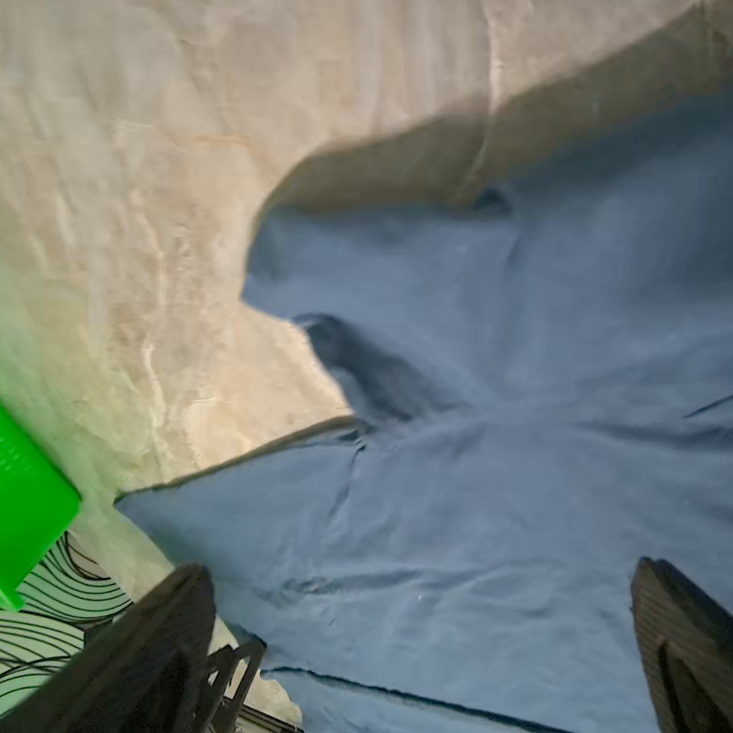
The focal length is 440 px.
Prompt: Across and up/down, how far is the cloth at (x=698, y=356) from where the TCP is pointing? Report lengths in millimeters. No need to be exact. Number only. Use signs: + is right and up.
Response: (81, 26)

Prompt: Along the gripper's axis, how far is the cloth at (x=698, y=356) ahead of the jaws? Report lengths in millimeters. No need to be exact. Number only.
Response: 49

